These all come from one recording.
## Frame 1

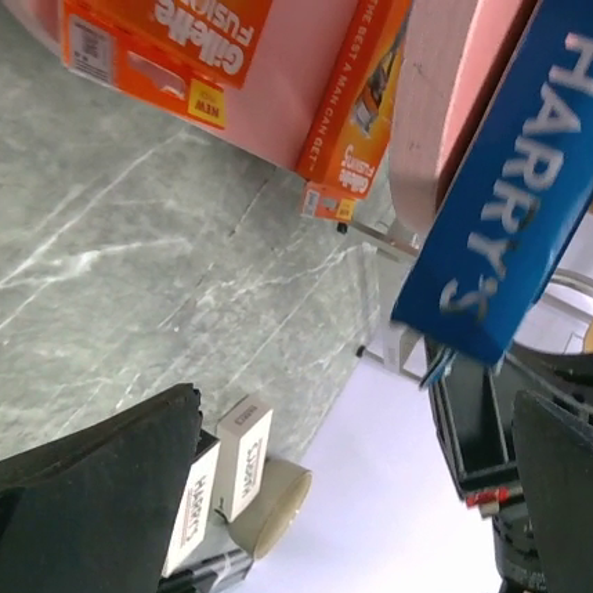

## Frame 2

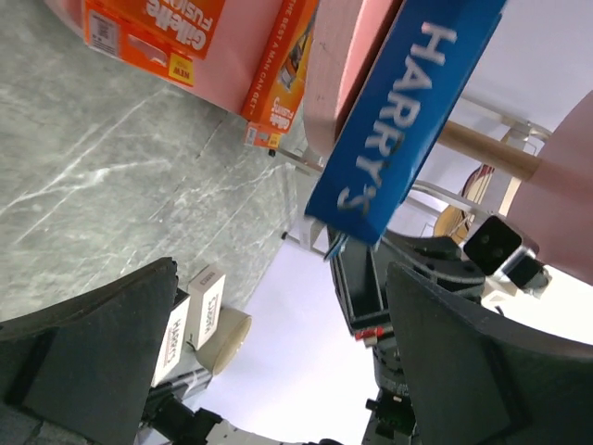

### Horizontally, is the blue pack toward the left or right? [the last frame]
right

